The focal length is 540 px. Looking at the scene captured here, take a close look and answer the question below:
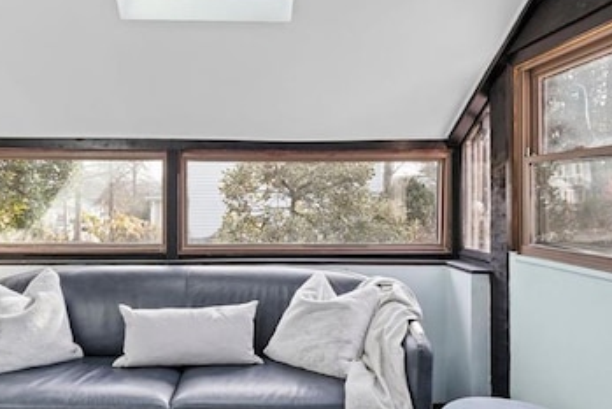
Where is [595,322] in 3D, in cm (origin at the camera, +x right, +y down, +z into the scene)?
(108, 45, 228)

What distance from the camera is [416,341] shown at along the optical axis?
2.42 meters

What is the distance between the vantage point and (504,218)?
2.99m

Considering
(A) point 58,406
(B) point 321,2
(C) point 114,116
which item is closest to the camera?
(A) point 58,406

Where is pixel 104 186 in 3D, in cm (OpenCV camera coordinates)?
(-129, -11, 331)

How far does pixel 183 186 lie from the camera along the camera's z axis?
3376mm

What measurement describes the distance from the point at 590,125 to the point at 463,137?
1072 mm

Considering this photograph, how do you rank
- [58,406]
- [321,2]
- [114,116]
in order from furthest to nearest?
[114,116] → [321,2] → [58,406]

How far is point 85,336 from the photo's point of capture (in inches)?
109

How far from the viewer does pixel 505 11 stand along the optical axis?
272 centimetres

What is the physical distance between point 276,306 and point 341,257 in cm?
69

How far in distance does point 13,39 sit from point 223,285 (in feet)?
5.52

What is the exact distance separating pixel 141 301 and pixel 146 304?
35 millimetres

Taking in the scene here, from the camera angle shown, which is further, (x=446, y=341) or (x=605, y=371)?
(x=446, y=341)

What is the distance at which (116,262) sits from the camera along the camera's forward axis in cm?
328

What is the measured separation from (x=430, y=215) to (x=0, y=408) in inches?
106

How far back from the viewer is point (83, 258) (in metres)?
3.23

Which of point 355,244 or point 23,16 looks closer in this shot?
point 23,16

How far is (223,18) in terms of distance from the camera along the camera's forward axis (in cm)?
262

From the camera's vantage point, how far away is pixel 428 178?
3.67 metres

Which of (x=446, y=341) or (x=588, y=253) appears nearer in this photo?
(x=588, y=253)

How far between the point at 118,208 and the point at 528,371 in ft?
7.92

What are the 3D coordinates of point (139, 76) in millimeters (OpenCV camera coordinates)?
(-902, -690, 2820)
